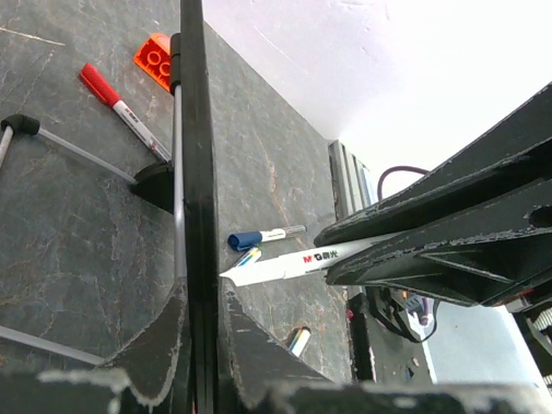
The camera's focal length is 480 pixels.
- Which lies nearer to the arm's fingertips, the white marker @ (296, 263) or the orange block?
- the white marker
